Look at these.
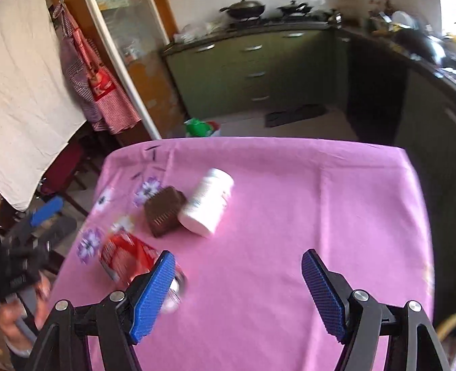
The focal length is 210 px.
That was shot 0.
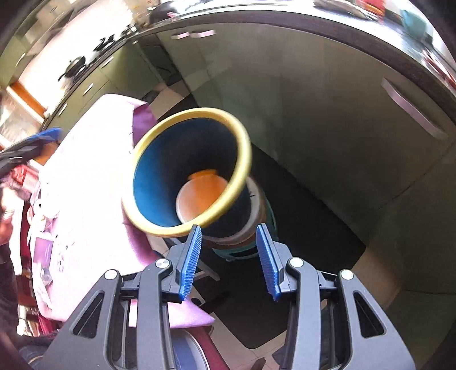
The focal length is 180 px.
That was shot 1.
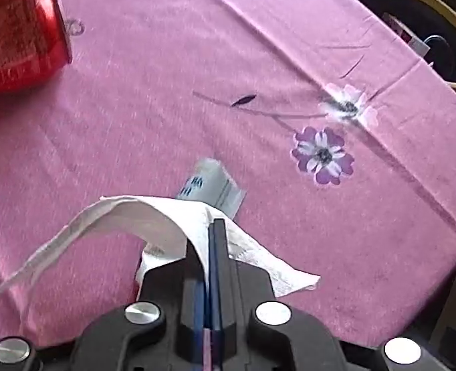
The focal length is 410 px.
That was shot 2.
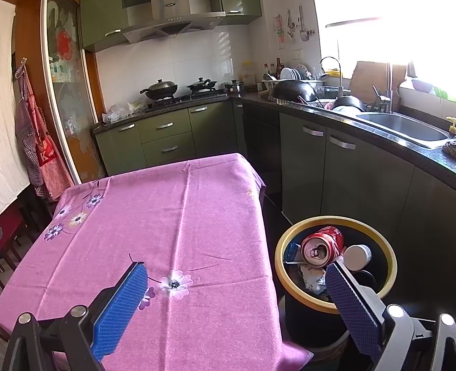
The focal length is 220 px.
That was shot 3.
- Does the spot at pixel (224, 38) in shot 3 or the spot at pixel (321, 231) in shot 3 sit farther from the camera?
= spot at pixel (224, 38) in shot 3
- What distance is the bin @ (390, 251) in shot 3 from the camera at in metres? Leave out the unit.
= 0.32
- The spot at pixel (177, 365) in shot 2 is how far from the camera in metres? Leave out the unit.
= 0.07
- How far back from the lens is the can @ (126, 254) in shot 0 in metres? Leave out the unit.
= 0.21
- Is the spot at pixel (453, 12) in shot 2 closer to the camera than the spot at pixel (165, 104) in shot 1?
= Yes.
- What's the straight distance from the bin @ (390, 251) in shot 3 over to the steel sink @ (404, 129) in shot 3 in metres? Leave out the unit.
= 0.75
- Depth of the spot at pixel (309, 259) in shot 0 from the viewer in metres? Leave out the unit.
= 0.10
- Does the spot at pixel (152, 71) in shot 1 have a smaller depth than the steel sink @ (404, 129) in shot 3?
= No.
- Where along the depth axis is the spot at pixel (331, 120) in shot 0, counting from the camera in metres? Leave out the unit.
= 1.45
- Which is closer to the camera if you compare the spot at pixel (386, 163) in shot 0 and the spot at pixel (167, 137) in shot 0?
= spot at pixel (386, 163) in shot 0
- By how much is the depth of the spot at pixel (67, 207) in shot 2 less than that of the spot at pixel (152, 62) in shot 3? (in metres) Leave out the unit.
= 1.76
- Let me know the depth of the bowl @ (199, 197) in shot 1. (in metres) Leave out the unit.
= 0.37
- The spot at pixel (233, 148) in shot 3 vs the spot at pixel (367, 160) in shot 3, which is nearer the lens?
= spot at pixel (367, 160) in shot 3
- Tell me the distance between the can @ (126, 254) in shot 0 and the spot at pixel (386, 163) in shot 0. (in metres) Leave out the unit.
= 0.37
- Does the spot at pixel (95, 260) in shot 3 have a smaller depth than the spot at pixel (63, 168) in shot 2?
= No.
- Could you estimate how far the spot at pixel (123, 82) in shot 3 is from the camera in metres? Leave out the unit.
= 1.99
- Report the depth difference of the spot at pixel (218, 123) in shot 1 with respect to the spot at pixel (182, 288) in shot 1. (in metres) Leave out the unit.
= 0.23
